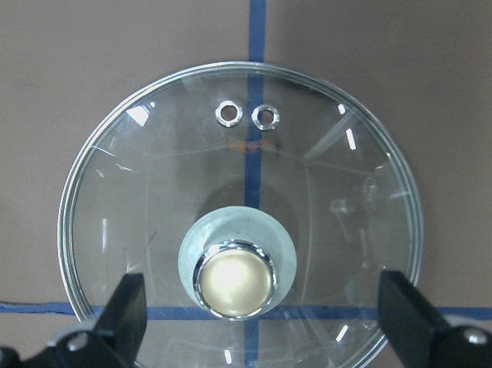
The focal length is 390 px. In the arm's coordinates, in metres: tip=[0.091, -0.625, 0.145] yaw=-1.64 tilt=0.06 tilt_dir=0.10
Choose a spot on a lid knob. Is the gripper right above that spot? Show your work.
Lid knob: pixel (236, 277)
Spot straight below the gripper: (258, 256)
Error right in the picture ≈ -0.011 m
Error up in the picture ≈ -0.011 m
Picture right, in the arm's axes = (cos(yaw), sin(yaw)) = (cos(-1.64), sin(-1.64)) = (-0.069, -0.998)
Picture up, in the arm's axes = (-sin(yaw), cos(yaw)) = (0.998, -0.069)
Move = error right · picture right + error up · picture up = -0.011 · (-0.069, -0.998) + (-0.011) · (0.998, -0.069) = (-0.010, 0.012) m
Target = tip + move = (0.091, -0.625) + (-0.010, 0.012) = (0.081, -0.613) m
Distance to move = √((-0.010)² + 0.012²) = 0.016 m
Lined up (within 0.02 m)? 0.016 < 0.02, so yes
